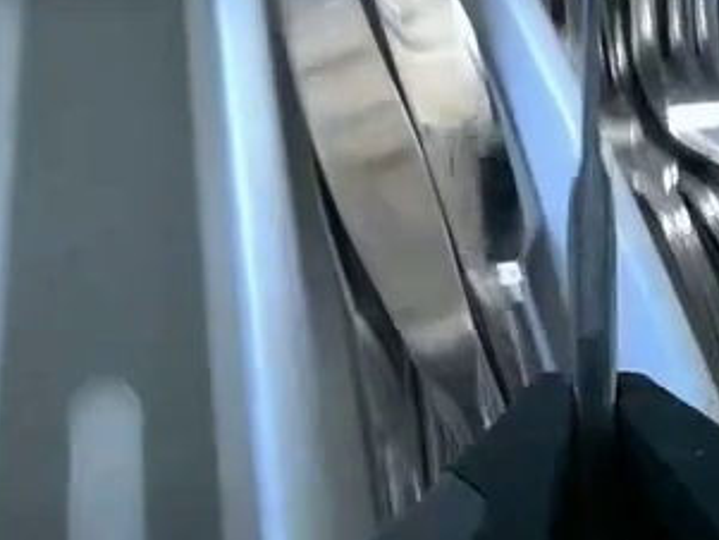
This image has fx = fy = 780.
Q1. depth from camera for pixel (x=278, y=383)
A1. Roughly 117mm

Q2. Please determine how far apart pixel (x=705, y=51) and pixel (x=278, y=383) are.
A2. Roughly 114mm

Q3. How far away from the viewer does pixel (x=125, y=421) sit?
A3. Roughly 146mm

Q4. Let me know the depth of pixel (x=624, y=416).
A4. Roughly 85mm

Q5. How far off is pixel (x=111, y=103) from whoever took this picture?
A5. Roughly 178mm

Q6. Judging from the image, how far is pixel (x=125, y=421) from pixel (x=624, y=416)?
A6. Roughly 93mm

